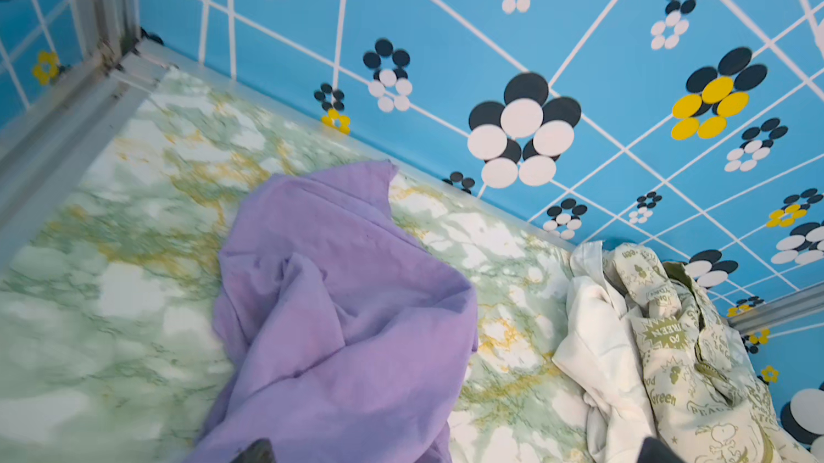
How far left/right must the TCP travel to sit in line with the cloth at (345, 318)? Report lengths in mm. Digits only. Positive means right.
-95
If the hand keeps moving straight where it points, how far until the fingertips are level with the cloth at (345, 318)? Report lengths in mm. Digits only.
211
